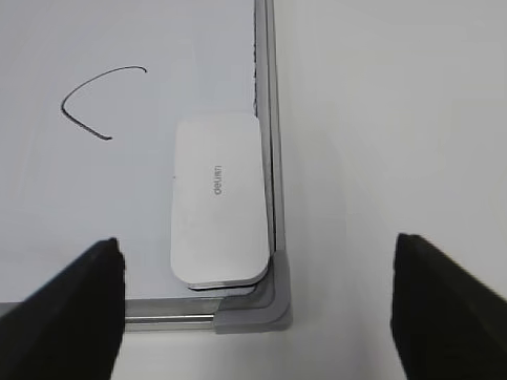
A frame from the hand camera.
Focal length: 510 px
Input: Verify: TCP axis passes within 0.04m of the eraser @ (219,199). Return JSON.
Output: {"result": false}
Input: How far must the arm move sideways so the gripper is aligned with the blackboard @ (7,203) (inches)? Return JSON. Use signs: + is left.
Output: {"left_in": 6.9}
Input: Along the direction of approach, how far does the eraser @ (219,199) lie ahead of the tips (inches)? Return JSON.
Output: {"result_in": 7.9}
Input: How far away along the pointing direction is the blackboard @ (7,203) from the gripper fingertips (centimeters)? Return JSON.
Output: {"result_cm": 23.3}
